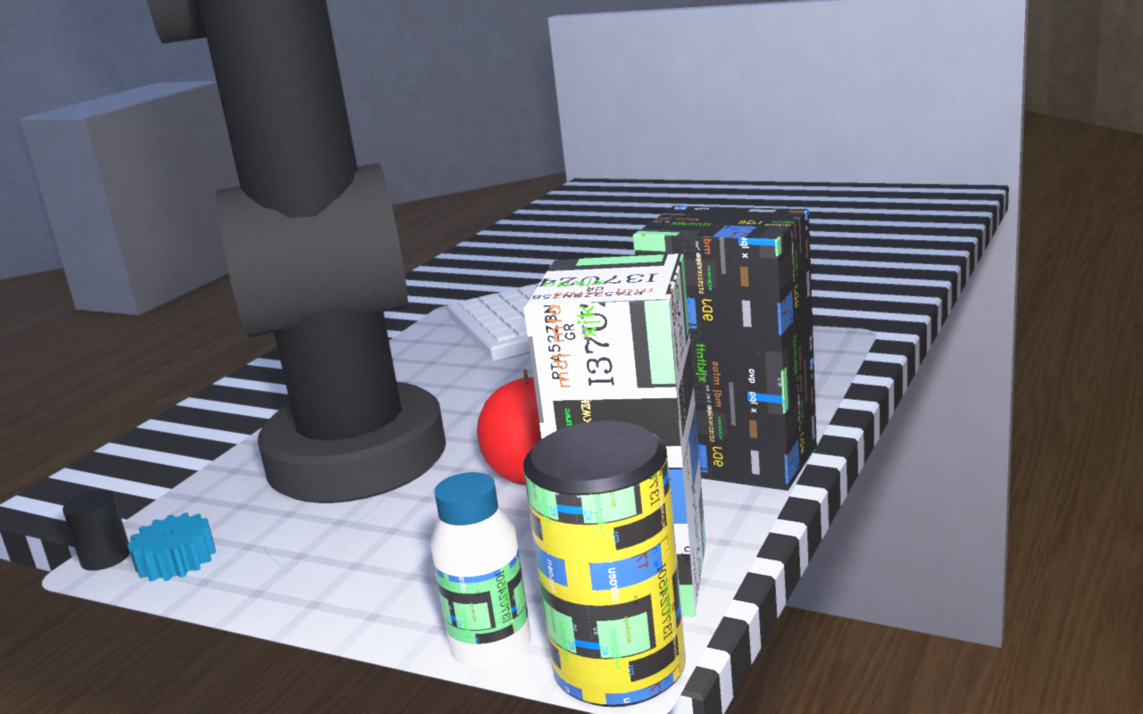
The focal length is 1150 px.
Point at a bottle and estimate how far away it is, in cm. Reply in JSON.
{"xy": [479, 574], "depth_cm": 55.8}
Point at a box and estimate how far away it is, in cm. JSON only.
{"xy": [746, 336], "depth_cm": 67.8}
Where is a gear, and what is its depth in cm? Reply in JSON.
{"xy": [171, 546], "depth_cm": 69.1}
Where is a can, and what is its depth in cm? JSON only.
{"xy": [606, 561], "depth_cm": 50.6}
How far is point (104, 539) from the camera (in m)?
0.71
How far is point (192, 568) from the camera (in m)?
0.70
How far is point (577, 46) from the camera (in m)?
1.44
